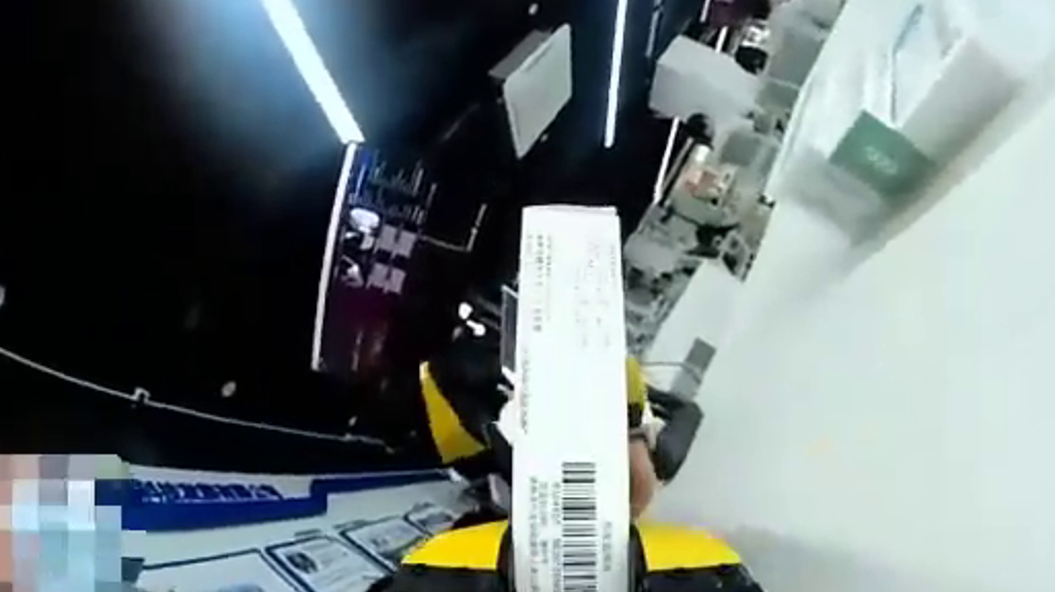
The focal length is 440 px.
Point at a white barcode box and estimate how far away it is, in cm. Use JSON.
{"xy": [572, 442], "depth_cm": 10.8}
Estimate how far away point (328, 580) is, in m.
1.524
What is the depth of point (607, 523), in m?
0.100
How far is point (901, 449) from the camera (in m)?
0.128
